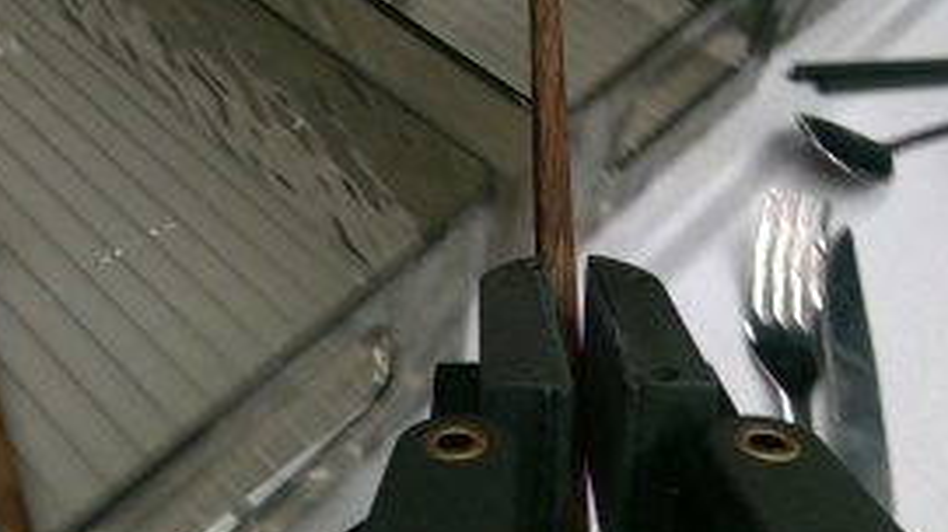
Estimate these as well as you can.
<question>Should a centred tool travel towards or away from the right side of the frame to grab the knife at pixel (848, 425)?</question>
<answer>Towards</answer>
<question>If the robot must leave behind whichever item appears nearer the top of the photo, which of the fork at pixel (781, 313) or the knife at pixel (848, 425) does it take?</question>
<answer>The knife</answer>
